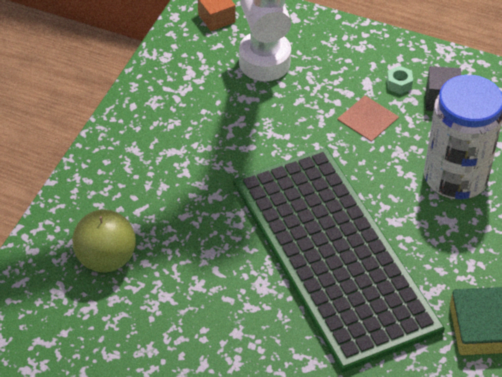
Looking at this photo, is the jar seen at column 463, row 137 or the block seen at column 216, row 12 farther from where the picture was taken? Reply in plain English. The farther one is the block.
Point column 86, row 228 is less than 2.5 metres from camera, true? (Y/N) Y.
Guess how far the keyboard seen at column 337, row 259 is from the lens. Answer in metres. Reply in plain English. The camera is 1.49 metres from the keyboard seen at column 337, row 259.
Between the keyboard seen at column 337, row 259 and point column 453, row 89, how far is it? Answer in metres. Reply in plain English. Best guess: 0.24 metres.
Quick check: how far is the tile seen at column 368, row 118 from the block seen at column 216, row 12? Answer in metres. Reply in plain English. About 0.26 metres apart.
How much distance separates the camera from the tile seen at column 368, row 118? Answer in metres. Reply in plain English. About 1.66 metres from the camera.
